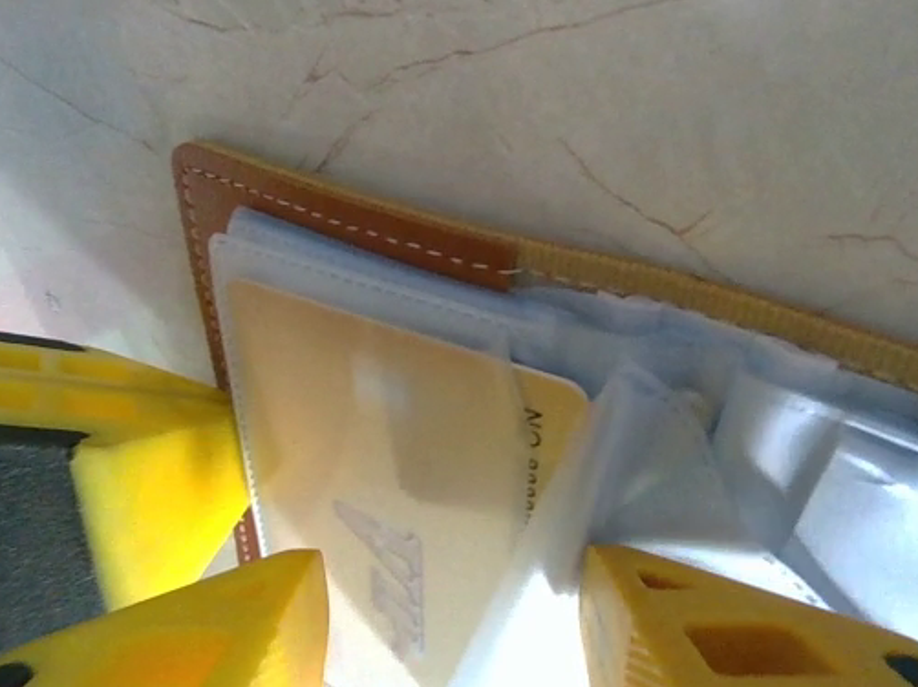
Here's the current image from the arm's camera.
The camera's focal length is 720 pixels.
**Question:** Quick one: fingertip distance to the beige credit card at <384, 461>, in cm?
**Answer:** Something like 2.0cm.

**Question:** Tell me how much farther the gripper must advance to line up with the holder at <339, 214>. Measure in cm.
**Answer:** I'd say 2.0cm.

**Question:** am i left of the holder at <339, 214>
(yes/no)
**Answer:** No

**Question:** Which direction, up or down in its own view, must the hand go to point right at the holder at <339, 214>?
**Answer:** Shift up.

